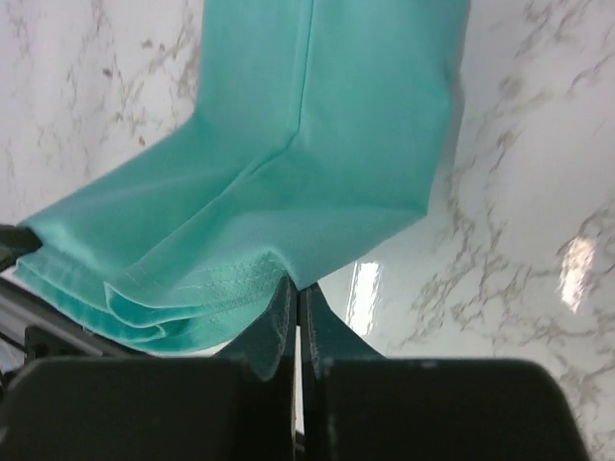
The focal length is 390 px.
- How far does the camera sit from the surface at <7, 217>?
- 52.2 centimeters
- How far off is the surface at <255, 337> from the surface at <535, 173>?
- 20.8 centimeters
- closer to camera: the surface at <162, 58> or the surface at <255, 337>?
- The surface at <255, 337>
